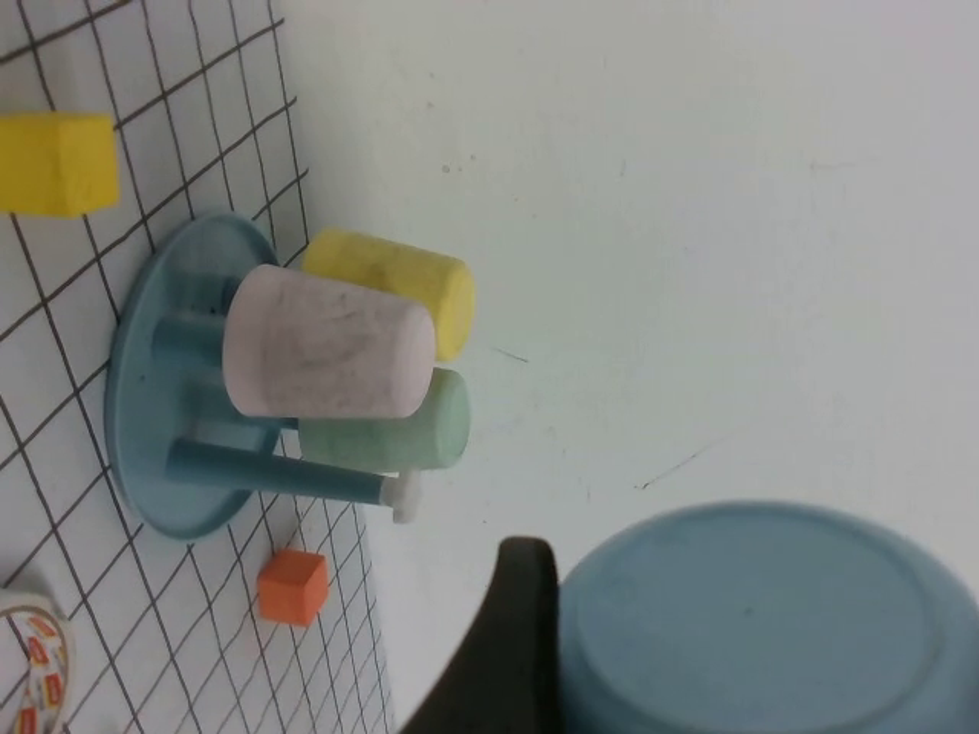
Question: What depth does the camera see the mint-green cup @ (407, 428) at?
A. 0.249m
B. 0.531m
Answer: B. 0.531m

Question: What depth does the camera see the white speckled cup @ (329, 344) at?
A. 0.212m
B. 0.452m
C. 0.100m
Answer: B. 0.452m

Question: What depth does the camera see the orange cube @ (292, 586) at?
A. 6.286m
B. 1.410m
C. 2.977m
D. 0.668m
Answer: D. 0.668m

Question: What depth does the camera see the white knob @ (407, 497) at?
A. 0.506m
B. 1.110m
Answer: A. 0.506m

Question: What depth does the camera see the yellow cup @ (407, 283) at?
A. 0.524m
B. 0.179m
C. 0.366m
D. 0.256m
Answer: A. 0.524m

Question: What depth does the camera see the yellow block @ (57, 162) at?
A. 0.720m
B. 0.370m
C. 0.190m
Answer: B. 0.370m

